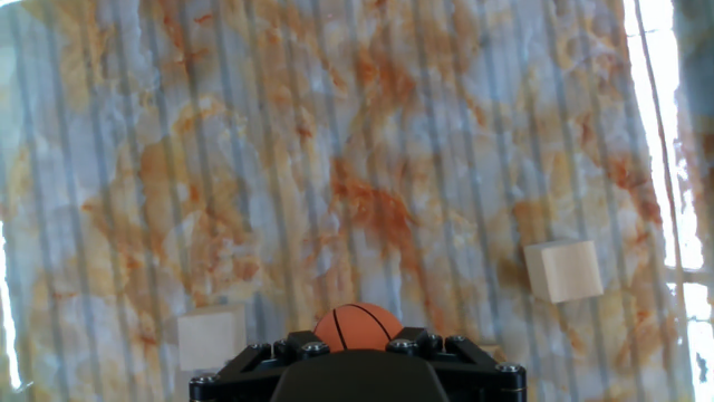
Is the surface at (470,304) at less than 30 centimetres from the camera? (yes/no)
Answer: no
